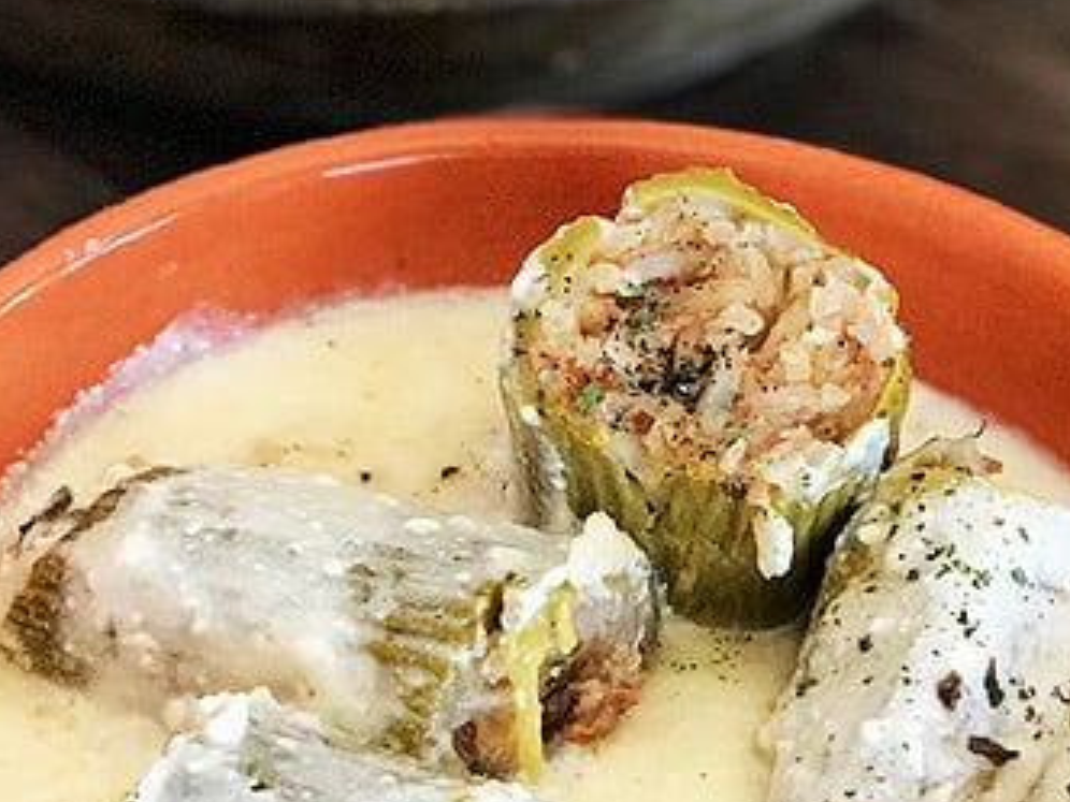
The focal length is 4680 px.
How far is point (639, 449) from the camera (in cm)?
50.8
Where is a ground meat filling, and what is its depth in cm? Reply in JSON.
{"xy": [720, 346], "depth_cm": 51.4}
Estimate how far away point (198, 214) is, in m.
0.537
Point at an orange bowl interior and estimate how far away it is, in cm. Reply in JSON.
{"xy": [478, 233], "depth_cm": 55.4}
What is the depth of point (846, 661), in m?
0.494
